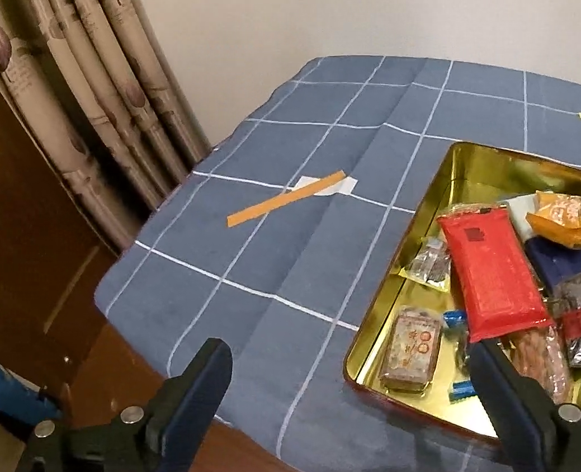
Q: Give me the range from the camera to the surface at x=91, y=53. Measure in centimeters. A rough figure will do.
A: about 70 cm
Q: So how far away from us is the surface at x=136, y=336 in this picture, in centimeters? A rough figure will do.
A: about 32 cm
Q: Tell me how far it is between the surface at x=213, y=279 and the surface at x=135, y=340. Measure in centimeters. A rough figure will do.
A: about 11 cm
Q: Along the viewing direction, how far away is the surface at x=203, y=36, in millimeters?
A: about 738 mm
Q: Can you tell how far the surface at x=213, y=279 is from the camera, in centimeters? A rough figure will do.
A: about 33 cm
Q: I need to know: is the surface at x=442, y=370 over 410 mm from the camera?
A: no
